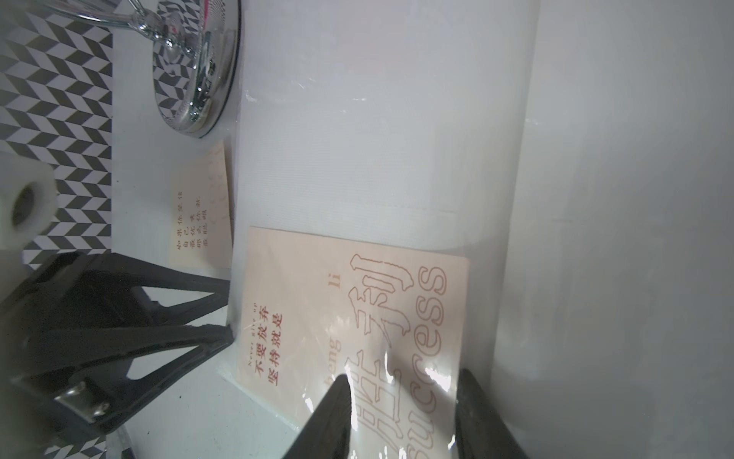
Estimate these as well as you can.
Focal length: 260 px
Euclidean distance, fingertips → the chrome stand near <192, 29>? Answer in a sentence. The straight-line distance between the gripper tips and the chrome stand near <192, 29> is 29.3 cm.
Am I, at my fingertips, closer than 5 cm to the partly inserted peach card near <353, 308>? yes
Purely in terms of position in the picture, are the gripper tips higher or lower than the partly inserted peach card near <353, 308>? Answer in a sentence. In the picture, the gripper tips appear lower than the partly inserted peach card near <353, 308>.
